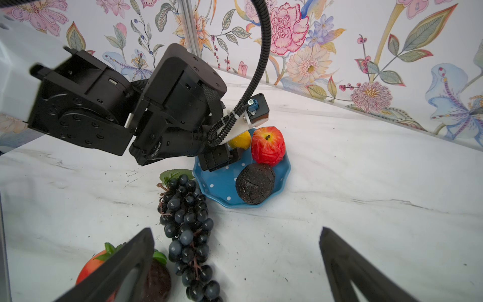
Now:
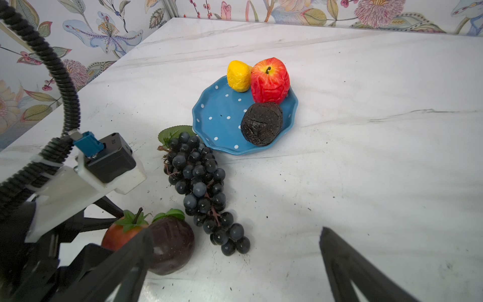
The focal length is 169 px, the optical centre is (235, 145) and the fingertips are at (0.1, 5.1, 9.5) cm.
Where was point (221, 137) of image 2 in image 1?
[217, 185]
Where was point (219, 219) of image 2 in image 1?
[199, 271]
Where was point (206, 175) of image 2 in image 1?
[195, 223]
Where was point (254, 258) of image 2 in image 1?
out of view
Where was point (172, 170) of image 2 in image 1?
[165, 210]
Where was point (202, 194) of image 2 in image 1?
[188, 242]
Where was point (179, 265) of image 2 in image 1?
out of view
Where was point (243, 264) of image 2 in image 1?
out of view
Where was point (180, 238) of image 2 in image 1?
[158, 286]
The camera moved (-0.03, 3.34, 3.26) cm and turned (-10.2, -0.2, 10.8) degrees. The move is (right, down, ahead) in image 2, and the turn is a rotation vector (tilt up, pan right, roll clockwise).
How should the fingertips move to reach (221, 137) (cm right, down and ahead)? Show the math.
Match in image 1: (217, 185)
Lens distortion: small, but non-square pixels can throw off triangulation
Depth ≈ 30.7 cm
Right of the camera ≈ -2.6 cm
Down from the camera ≈ -1.3 cm
Offset = (right, down, depth) - fingertips = (-2.6, -1.3, 30.7) - (0.1, 5.1, 9.5) = (-2.7, -6.4, 21.2) cm
Would closing now pinch that exact spot? no
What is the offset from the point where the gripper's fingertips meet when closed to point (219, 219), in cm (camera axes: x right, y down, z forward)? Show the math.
Match in image 1: (199, 271)
Lens distortion: small, but non-square pixels can throw off triangulation
Depth ≈ 22.8 cm
Right of the camera ≈ -2.1 cm
Down from the camera ≈ 9.3 cm
Offset = (right, down, depth) - fingertips = (-2.1, 9.3, 22.8) - (0.1, 5.1, 9.5) = (-2.2, 4.2, 13.3) cm
Would closing now pinch that exact spot? no
